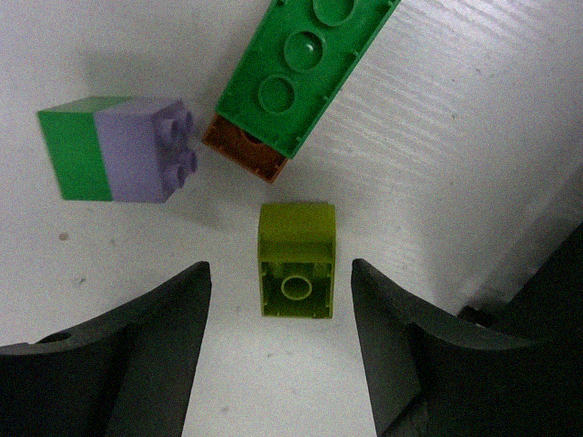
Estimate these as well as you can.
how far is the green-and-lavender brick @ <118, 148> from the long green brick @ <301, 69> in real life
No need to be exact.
About 0.06 m.
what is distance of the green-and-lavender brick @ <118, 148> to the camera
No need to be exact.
That's 0.12 m.
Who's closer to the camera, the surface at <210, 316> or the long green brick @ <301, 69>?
The closer one is the long green brick @ <301, 69>.
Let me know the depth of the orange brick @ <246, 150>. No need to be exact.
The orange brick @ <246, 150> sits about 0.14 m away.
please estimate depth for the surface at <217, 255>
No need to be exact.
Around 0.17 m.
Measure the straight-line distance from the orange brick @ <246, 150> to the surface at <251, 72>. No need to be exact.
approx 0.03 m
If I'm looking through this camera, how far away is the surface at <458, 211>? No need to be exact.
Roughly 0.16 m.
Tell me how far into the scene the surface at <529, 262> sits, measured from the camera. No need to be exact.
Roughly 0.17 m from the viewpoint.
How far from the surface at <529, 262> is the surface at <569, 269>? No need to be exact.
The distance is about 0.03 m.
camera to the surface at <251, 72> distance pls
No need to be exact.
It's 0.12 m away.
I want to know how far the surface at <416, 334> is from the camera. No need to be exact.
0.07 m or so.
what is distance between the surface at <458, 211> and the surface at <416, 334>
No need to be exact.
That's roughly 0.10 m.
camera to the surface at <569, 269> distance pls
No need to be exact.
I'd say 0.13 m.
